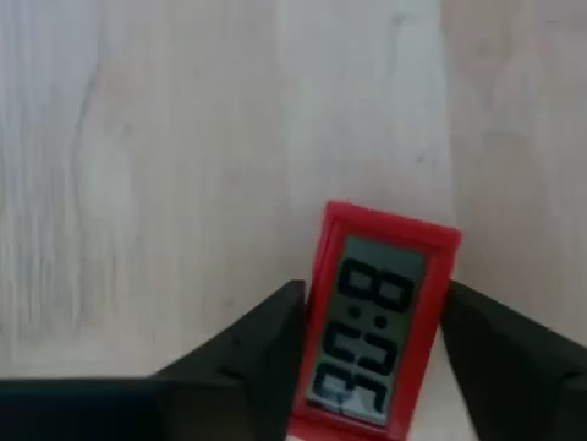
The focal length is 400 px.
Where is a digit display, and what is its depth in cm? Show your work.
Pixel: (373, 300)
Endpoints: (344, 414), (387, 244)
Span in the image = sqrt((387 - 344)**2 + (414 - 244)**2) = 175 px
Physical span ~ 4.2 cm
Distance from the camera = focal length * physical span / span in the image = 400 * 4.2 / 175 = 9.6 cm
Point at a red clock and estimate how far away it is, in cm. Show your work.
Pixel: (384, 256)
Endpoints: (308, 317), (431, 346)
Span in the image = sqrt((431 - 308)**2 + (346 - 317)**2) = 126 px
Physical span ~ 3.0 cm
Distance from the camera = focal length * physical span / span in the image = 400 * 3.0 / 126 = 9.5 cm
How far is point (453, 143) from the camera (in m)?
0.11
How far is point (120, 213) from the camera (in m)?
0.12
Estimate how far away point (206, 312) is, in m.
0.11
